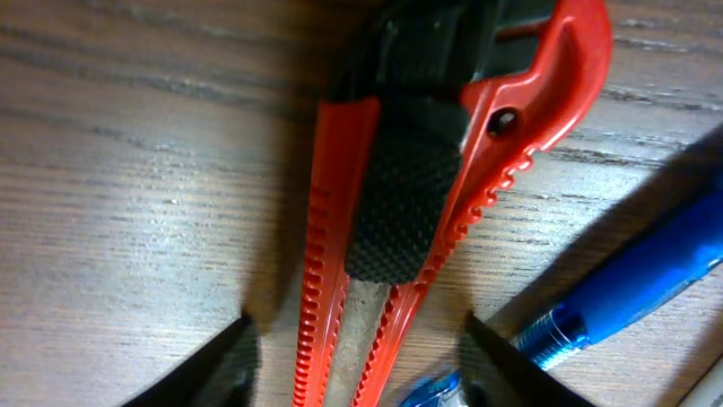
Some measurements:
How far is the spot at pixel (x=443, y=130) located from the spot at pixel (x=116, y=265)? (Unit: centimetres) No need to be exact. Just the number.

8

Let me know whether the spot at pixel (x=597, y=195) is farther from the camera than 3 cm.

yes

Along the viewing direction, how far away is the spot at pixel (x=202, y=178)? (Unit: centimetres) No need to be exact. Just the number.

7

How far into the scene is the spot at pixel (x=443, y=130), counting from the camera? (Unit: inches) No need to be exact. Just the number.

2

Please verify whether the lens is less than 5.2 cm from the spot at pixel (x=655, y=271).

no

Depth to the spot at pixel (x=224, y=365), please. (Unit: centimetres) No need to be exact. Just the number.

7

